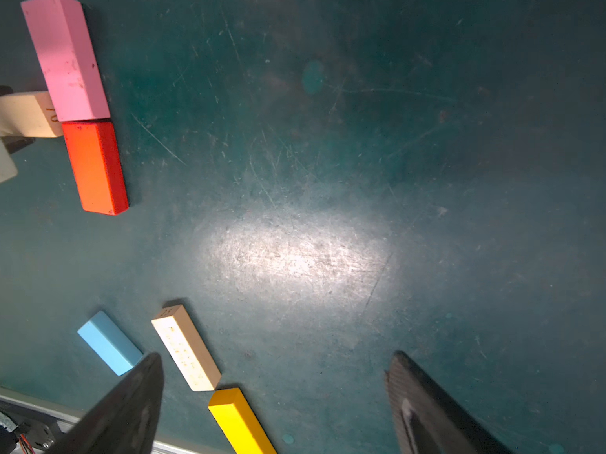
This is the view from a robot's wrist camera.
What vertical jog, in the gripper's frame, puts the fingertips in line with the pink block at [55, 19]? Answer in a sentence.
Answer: Measured in the wrist cam image, the pink block at [55, 19]'s vertical distance from the end effector's aim line is 11.7 cm up.
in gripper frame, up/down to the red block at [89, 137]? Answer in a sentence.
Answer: The end-effector-frame vertical offset from the gripper line to the red block at [89, 137] comes out to 5.7 cm up.
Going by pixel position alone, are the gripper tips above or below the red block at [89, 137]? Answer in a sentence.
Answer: In the photo, the gripper tips are below the red block at [89, 137].
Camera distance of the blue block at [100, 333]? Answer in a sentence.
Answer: Along the camera's viewing axis, the blue block at [100, 333] is 24.7 cm out.
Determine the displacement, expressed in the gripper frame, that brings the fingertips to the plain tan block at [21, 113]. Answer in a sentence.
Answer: To land the fingertips on the plain tan block at [21, 113], translate the gripper 16.0 cm left, 7.0 cm up and 11.7 cm forward.
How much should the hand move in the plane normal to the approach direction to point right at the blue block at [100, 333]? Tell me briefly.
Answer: Shift 15.8 cm left and 11.0 cm down.
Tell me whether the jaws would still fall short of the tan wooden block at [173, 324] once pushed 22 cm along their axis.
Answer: No
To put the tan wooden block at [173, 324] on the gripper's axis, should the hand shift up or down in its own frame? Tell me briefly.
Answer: Move the gripper down.
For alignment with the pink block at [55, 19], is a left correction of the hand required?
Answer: Yes
